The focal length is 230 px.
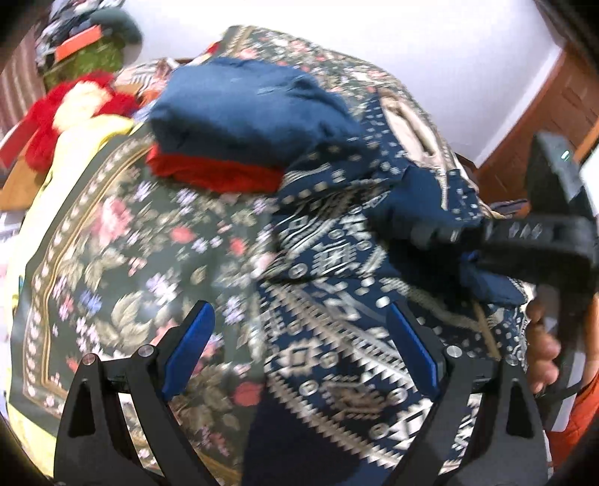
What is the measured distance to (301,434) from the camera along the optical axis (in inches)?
4.96

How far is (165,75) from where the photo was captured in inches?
22.88

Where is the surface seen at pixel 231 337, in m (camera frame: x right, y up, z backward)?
(-0.064, -0.090, -0.194)

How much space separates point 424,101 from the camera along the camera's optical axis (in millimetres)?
1305

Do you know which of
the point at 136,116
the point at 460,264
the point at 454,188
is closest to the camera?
the point at 460,264

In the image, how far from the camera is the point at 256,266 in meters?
0.234

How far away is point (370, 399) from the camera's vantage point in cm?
12.7

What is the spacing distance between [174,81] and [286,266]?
240mm

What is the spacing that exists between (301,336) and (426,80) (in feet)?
5.858

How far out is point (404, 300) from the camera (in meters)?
0.177

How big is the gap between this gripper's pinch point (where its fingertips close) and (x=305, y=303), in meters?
0.062

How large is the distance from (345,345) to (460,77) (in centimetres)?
193.3

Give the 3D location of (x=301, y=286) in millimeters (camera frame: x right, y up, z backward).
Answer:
(1, -40, -198)

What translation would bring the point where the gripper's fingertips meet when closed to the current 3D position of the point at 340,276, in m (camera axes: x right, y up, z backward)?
(0.035, 0.004, -0.064)

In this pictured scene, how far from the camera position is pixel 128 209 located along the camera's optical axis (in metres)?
0.198

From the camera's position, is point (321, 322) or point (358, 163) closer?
point (321, 322)

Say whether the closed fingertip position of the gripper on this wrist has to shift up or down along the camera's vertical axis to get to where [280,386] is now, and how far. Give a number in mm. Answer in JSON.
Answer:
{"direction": "down", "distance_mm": 83}

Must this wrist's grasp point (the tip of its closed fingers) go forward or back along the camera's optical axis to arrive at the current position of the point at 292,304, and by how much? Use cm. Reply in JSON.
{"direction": "forward", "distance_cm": 6.4}

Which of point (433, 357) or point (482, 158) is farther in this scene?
point (482, 158)

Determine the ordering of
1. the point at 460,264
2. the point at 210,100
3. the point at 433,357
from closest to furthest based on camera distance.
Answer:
the point at 433,357
the point at 460,264
the point at 210,100

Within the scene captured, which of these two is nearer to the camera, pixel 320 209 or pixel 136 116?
pixel 320 209

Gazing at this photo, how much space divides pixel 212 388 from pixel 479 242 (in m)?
0.238

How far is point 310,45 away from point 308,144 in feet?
1.949

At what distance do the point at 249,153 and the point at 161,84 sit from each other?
0.754 m

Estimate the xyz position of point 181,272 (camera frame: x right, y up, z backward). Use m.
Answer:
(-0.106, -0.029, -0.185)

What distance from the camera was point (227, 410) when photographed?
0.500ft

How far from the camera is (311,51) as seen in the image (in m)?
0.511
